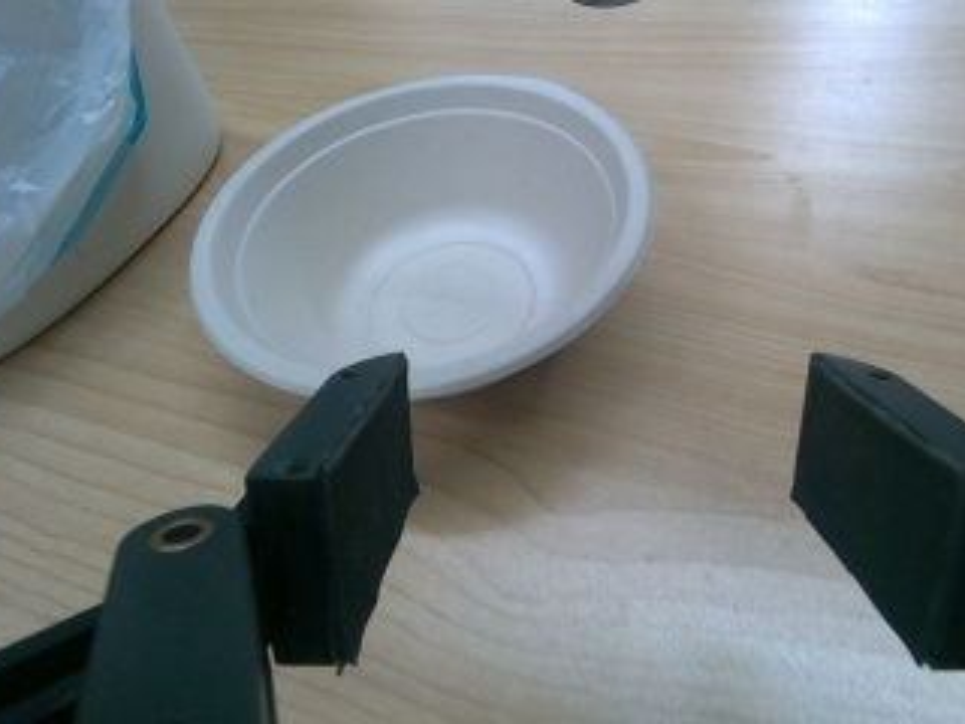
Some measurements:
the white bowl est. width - 5.2 inches
